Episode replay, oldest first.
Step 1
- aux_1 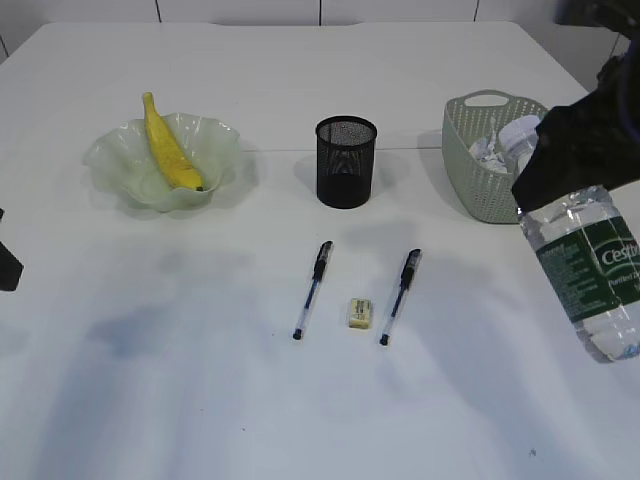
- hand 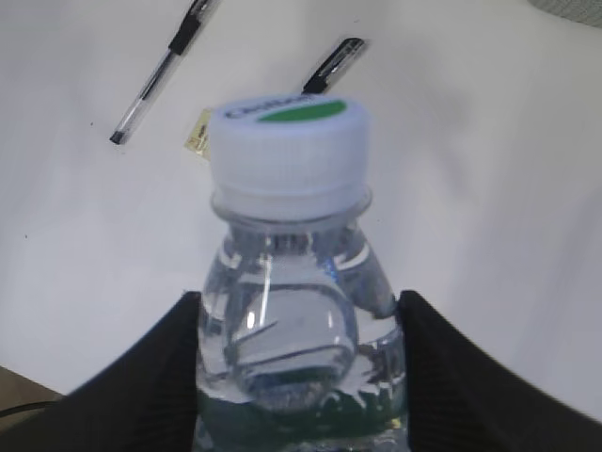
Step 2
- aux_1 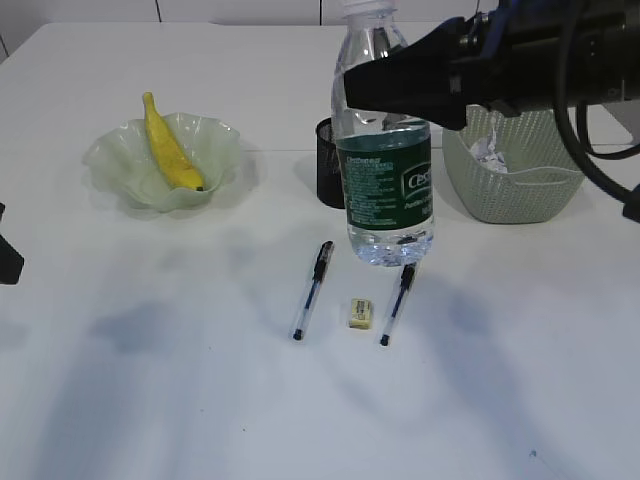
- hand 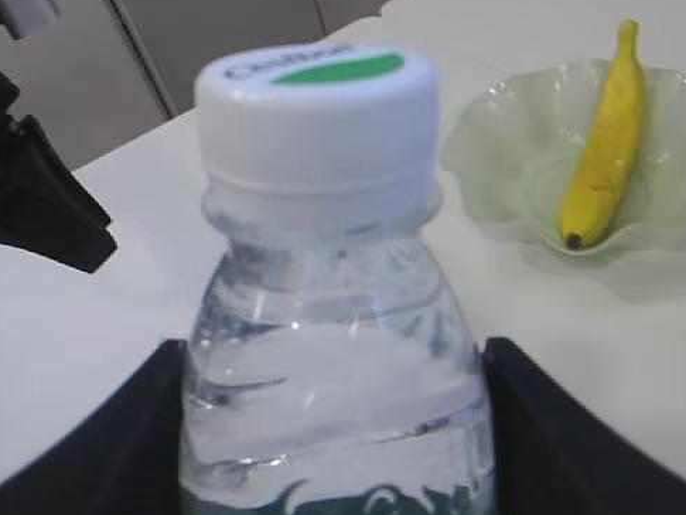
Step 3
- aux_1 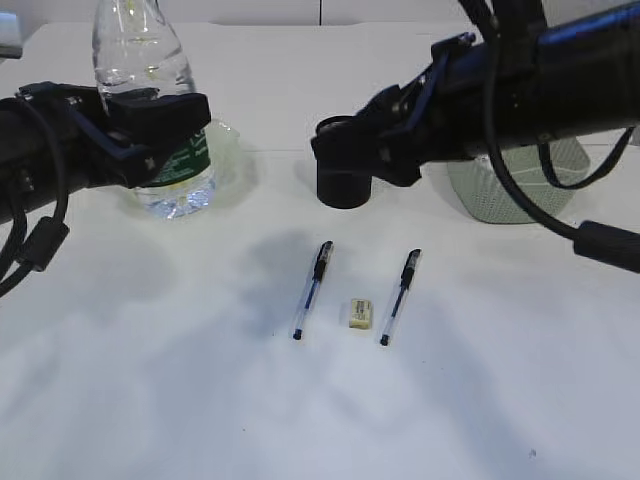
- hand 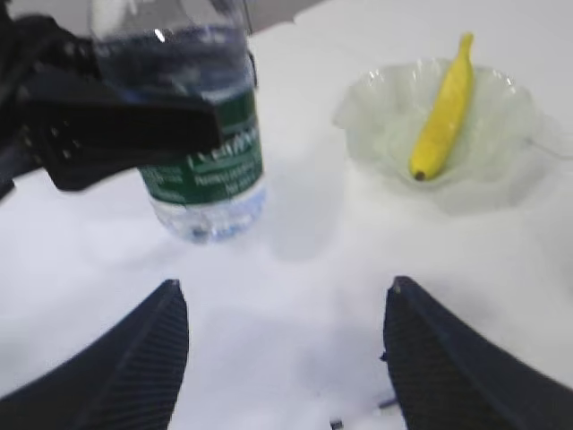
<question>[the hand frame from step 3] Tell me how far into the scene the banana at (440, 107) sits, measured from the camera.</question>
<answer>54.0 centimetres</answer>
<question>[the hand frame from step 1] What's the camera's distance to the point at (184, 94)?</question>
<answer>35.3 centimetres</answer>
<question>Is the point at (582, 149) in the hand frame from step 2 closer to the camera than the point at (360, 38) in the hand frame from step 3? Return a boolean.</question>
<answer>true</answer>
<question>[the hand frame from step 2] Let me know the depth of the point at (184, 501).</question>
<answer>10.1 centimetres</answer>
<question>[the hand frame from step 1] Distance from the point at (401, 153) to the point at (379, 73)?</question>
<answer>6.0 centimetres</answer>
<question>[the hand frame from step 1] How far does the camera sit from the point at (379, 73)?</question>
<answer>33.0 centimetres</answer>
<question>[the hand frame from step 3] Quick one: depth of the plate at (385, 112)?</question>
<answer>59.2 centimetres</answer>
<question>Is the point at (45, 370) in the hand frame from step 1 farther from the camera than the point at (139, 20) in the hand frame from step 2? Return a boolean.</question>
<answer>false</answer>
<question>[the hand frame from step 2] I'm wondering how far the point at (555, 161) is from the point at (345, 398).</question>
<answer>56.6 centimetres</answer>
